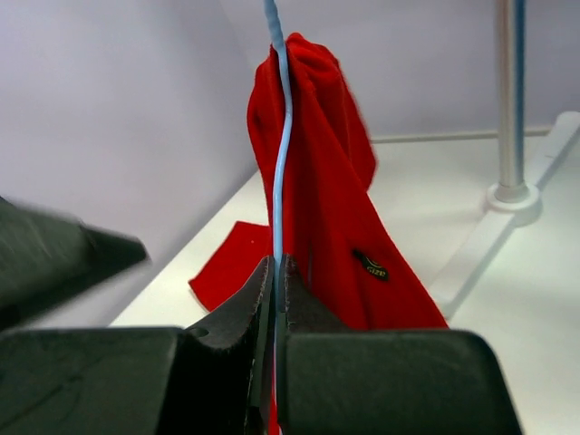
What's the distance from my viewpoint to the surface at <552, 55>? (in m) 0.48
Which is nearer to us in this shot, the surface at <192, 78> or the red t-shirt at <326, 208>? red t-shirt at <326, 208>
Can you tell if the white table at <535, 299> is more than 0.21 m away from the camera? Yes
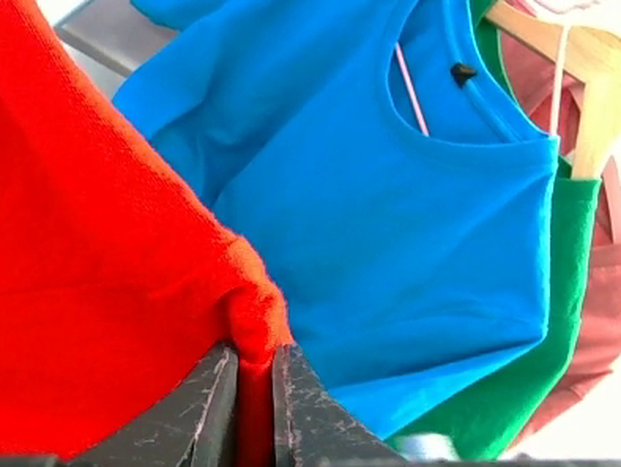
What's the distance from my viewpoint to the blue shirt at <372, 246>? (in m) 0.47
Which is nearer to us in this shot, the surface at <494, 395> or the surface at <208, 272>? surface at <208, 272>
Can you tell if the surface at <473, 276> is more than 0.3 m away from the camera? Yes
